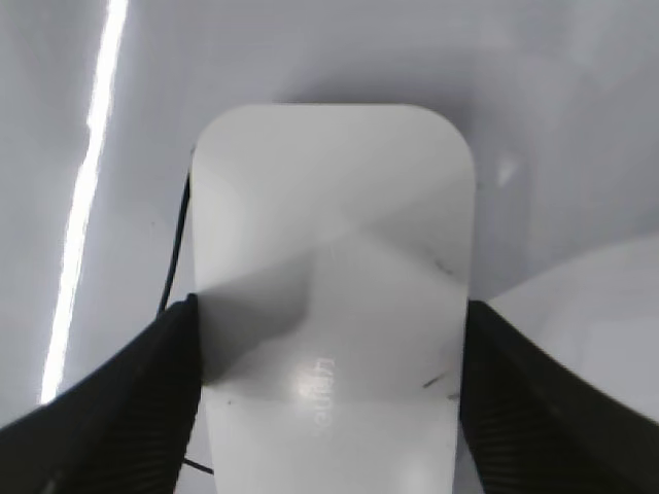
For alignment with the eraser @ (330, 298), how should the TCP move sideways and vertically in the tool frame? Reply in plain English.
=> Lining up the fingers on the eraser @ (330, 298) means moving them 0.1 centimetres right and 1.5 centimetres up.
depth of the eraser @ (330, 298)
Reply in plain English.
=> Looking through the camera, the eraser @ (330, 298) is about 10.7 centimetres away.
